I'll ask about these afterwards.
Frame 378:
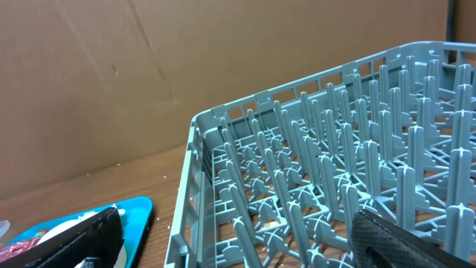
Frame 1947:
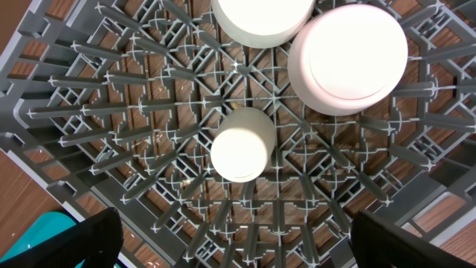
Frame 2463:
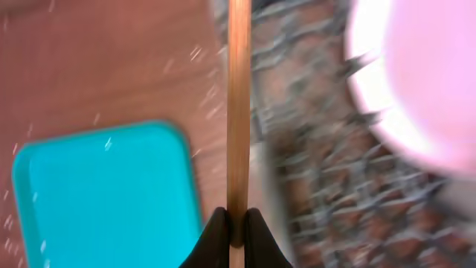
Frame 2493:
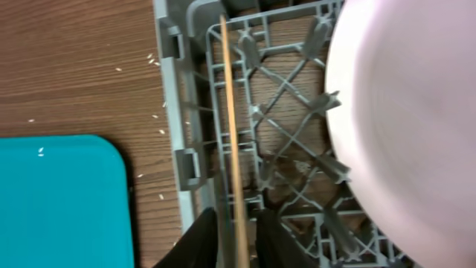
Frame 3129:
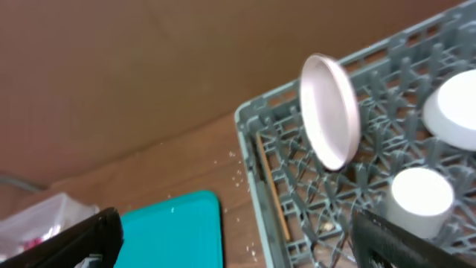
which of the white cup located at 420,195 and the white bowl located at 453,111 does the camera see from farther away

the white bowl

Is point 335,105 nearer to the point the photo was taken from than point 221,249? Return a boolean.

true

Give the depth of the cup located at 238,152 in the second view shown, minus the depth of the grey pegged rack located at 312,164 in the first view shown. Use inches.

-3.4 in

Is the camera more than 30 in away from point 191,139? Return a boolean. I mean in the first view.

false

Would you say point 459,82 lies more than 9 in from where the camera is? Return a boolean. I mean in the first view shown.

true

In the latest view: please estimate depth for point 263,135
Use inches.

about 21.6 in

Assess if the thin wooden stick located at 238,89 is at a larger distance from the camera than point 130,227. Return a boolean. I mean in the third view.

false

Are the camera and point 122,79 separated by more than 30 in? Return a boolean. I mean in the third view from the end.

false

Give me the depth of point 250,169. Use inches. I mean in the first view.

about 16.3 in

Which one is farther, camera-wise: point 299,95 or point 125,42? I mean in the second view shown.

point 125,42

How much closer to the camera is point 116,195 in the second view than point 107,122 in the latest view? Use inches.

11.9 in

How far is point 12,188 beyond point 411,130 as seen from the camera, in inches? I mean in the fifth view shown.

about 19.3 in

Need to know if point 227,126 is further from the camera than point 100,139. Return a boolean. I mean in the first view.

false

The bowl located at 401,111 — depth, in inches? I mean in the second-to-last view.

about 8.4 in

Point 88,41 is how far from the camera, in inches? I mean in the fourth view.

about 11.5 in

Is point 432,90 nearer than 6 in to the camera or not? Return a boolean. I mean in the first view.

false

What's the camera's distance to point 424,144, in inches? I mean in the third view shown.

about 10.4 in

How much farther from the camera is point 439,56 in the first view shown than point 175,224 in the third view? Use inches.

3.5 in

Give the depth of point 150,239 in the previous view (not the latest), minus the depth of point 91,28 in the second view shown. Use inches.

-2.0 in

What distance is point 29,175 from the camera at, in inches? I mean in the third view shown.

about 15.5 in

